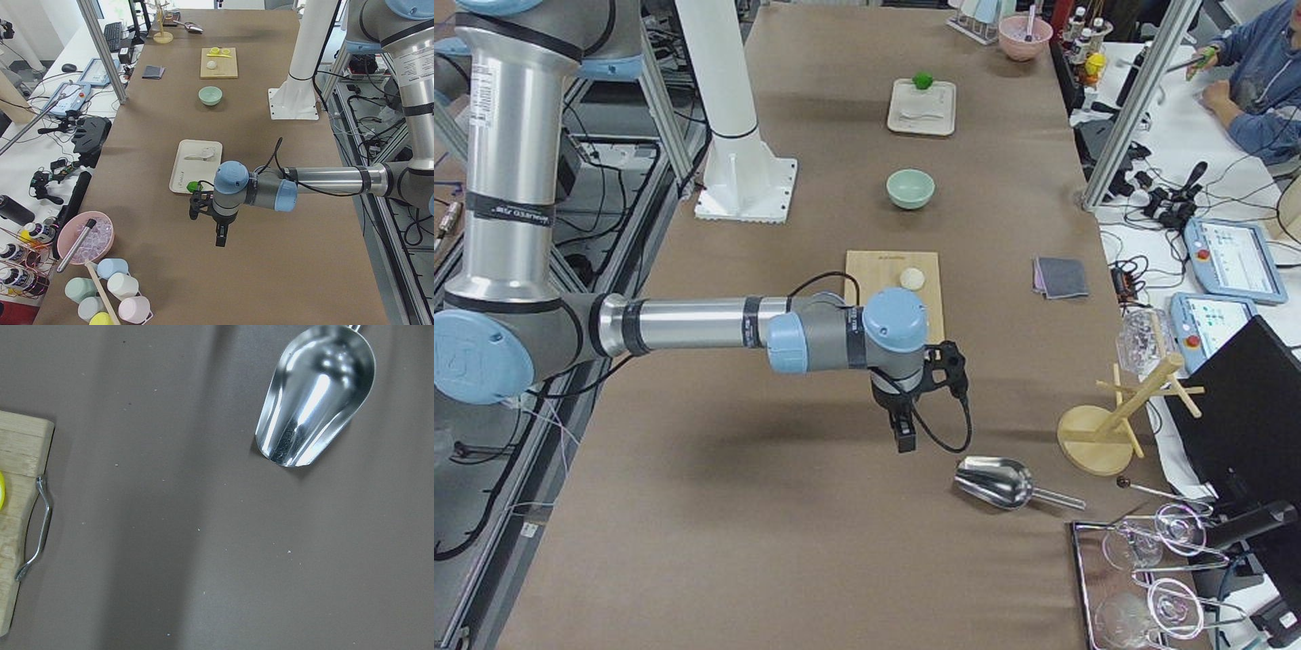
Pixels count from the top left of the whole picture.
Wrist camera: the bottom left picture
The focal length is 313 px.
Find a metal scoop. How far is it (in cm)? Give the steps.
Location: (315, 392)
Opposite edges: (272, 378), (358, 408)
Size in pixels = √((358 - 272)² + (408 - 378)²) = 91 px
Real size ≈ 9.4 cm
Depth = focal length × real size / size in pixels = 313 × 9.4 / 91 = 32.3 cm
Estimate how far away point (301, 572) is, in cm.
34.7
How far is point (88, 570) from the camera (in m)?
0.349
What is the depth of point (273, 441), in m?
0.339
